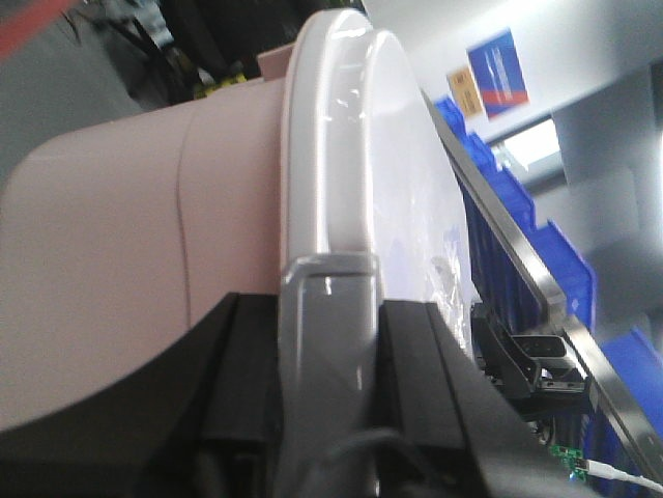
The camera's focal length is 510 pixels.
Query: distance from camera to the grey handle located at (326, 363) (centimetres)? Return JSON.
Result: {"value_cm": 9.1}
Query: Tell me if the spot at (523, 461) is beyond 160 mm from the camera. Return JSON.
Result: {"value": false}
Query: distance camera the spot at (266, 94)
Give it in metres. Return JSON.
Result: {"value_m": 0.146}
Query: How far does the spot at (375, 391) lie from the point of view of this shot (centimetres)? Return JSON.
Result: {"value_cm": 9.0}
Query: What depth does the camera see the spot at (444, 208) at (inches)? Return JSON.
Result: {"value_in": 9.7}
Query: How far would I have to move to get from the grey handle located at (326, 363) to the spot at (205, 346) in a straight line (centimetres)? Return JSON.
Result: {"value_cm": 2.1}
